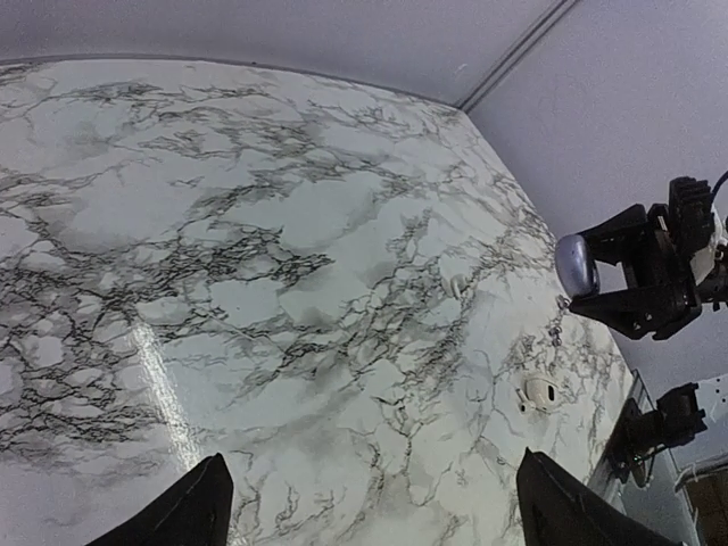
closer one? the spot at (278, 527) / the spot at (472, 68)
Answer:
The spot at (278, 527).
checking depth order, the spot at (465, 213) or the spot at (365, 303) nearer the camera?
Answer:
The spot at (365, 303).
The spot at (349, 531) is how far from the camera? Round it. Spell it out.
Answer:
Nine inches.
what is distance of the spot at (264, 383) to the camera
Round it. Spell it out.
Answer:
Ten inches.
